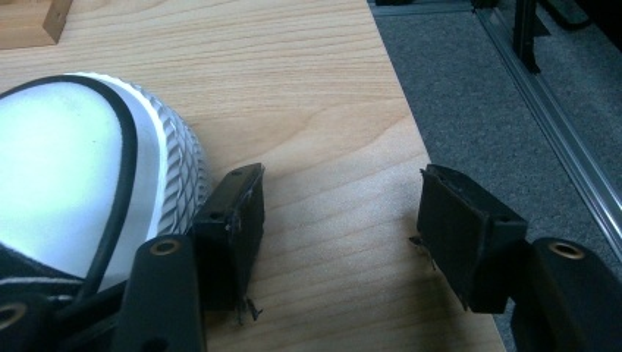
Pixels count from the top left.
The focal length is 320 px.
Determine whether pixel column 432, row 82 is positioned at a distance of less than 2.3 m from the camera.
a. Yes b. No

a.

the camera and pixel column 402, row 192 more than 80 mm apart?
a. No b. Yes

b.

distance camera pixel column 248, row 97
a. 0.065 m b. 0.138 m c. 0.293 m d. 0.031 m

b.

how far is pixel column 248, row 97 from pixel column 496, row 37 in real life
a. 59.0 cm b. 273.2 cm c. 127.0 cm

c.

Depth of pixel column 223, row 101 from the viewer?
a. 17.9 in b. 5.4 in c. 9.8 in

b.

